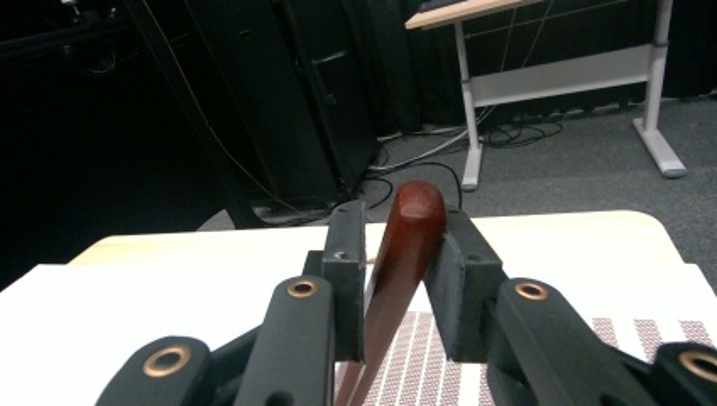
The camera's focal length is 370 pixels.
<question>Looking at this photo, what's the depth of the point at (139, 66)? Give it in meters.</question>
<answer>1.295m</answer>
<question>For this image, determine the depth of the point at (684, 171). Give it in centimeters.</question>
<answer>136.8cm</answer>
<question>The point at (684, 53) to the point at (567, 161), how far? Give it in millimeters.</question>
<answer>817mm</answer>
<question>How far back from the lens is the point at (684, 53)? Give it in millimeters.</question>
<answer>1751mm</answer>
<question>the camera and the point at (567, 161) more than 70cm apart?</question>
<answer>yes</answer>
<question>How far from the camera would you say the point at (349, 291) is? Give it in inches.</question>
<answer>2.9in</answer>
